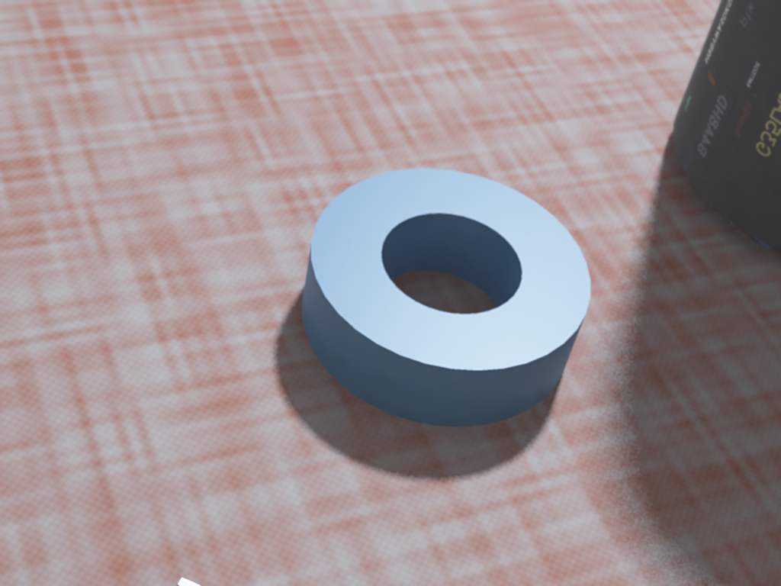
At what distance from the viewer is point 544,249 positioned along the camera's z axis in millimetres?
292

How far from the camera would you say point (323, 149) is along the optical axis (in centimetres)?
33.5

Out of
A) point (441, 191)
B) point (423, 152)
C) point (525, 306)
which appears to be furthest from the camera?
point (423, 152)

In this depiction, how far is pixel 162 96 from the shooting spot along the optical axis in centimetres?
34.0

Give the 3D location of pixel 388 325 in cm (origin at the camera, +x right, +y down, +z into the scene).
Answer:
(0.0, 0.7, 26.8)

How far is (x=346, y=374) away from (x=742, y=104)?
0.122 meters

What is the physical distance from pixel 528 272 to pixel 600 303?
3.2cm

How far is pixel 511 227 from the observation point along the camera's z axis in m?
0.296

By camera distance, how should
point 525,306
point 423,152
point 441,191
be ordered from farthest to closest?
1. point 423,152
2. point 441,191
3. point 525,306

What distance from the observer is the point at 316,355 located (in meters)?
0.284

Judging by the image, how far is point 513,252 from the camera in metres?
0.291

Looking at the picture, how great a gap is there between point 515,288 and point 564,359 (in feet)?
0.067

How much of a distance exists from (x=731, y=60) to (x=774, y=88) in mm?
16

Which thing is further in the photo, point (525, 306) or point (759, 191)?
point (759, 191)

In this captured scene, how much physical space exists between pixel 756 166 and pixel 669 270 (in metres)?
0.033

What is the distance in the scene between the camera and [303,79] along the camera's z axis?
1.164 feet

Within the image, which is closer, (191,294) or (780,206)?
(191,294)

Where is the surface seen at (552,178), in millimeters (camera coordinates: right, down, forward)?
(43, -30, 341)

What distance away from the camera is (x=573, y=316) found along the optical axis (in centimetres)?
27.9

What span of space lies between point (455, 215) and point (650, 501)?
3.08 inches

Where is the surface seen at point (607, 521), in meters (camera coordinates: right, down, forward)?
(0.045, 0.047, 0.265)

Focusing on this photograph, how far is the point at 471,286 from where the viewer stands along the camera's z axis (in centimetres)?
30.8
